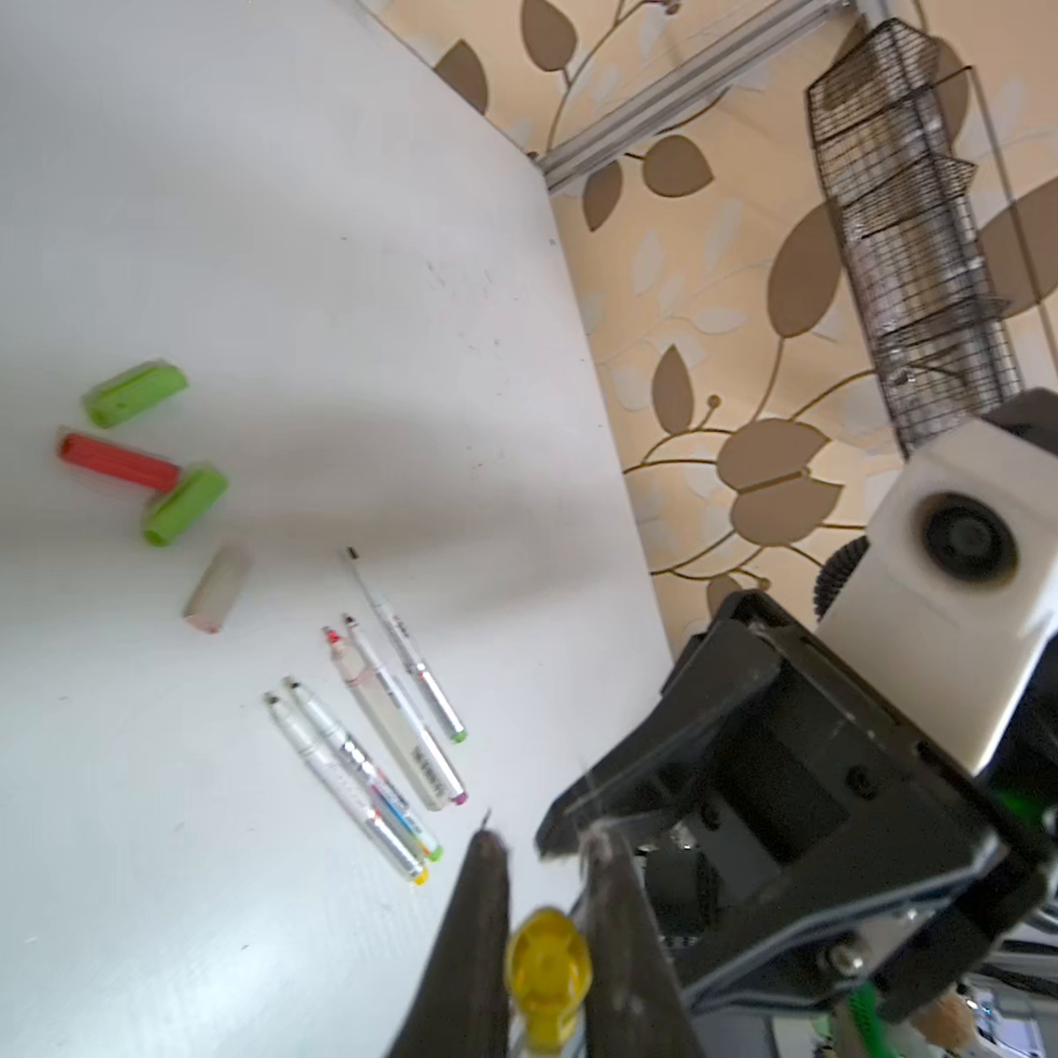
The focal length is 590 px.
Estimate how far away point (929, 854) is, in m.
0.129
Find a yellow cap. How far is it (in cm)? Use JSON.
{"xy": [546, 972], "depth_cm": 7.3}
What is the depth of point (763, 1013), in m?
0.139
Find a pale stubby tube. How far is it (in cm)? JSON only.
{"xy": [216, 587], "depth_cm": 26.1}
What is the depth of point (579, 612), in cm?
55.1
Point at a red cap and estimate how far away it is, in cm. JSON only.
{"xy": [120, 460], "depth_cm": 23.4}
